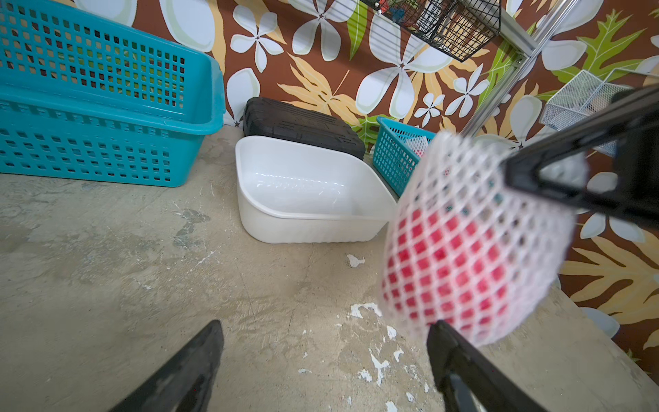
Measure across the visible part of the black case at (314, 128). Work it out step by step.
Physical size ≈ 24.1 cm
Endpoints: (244, 114), (359, 138)
Apparent size = √((359 - 244)² + (138 - 114)²) = 117 px
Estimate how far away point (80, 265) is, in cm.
20.5
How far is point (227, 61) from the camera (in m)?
0.438
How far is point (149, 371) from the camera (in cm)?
17.5
